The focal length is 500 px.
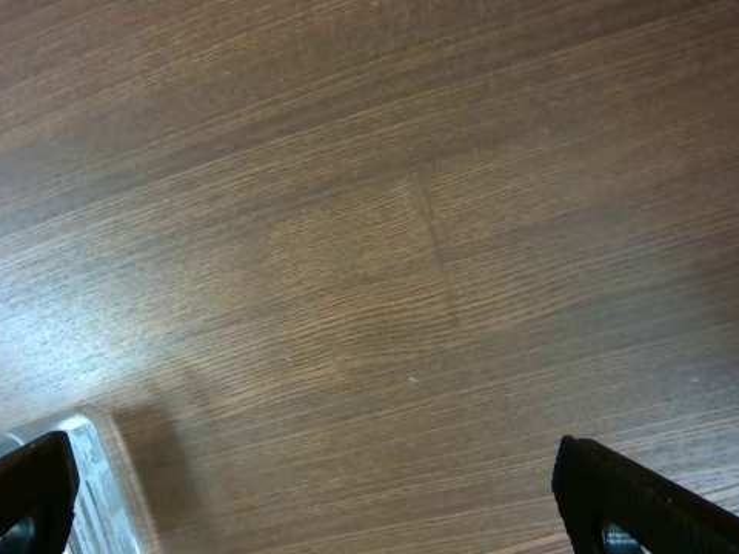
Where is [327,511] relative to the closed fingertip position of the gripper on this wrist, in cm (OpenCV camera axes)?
(-1.7, 10.5, 20.1)

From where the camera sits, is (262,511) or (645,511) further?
(262,511)

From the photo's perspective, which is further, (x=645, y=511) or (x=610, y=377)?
(x=610, y=377)

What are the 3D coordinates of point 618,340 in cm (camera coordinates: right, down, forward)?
(14.0, 3.6, 29.4)

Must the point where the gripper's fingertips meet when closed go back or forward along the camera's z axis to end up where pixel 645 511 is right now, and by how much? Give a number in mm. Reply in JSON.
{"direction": "back", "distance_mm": 20}

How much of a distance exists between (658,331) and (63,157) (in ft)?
1.230

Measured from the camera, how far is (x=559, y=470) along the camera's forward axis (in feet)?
0.324

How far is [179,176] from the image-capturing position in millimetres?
303

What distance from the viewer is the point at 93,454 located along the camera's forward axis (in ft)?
0.918

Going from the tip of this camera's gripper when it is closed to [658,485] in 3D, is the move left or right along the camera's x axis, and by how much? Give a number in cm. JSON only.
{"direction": "right", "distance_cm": 4.9}

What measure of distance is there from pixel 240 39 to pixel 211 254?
136mm

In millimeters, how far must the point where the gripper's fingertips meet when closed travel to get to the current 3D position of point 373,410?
207

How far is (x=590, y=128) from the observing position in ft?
0.977

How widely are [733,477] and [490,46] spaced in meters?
0.278

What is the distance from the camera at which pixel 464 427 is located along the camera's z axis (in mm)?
295

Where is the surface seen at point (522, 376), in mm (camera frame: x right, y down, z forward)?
(87, 57, 295)

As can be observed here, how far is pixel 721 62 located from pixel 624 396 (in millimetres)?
197

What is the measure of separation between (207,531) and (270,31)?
1.018 feet

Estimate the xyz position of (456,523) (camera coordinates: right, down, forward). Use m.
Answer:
(0.050, 0.143, 0.293)

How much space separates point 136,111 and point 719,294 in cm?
36.2

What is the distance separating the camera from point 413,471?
295 mm

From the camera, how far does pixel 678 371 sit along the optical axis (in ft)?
0.961

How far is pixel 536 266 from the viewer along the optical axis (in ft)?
0.973

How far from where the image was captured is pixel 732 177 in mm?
295

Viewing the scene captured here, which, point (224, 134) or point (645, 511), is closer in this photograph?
point (645, 511)
